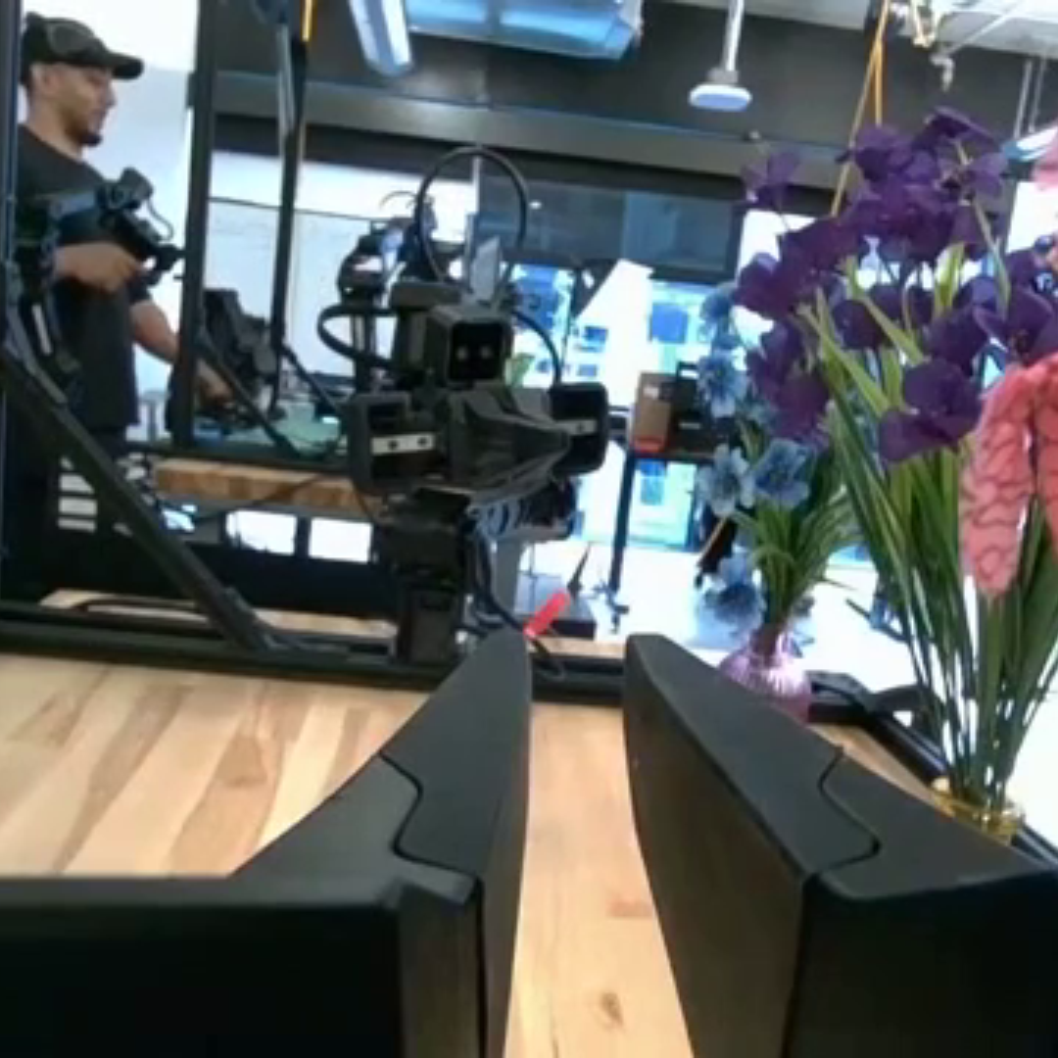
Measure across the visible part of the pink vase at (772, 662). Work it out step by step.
Real size ~ 4.8 cm
Edge pixels: (742, 644), (810, 685)
Apparent size = sqrt((810 - 742)**2 + (685 - 644)**2) = 79 px
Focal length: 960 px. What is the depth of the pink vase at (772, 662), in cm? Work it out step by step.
Depth = focal length * real size / apparent size = 960 * 4.8 / 79 = 58.3 cm
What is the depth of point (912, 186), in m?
0.316
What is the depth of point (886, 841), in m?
0.062
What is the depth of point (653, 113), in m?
4.308
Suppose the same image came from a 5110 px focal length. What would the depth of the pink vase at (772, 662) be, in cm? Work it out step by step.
Depth = focal length * real size / apparent size = 5110 * 4.8 / 79 = 310.5 cm
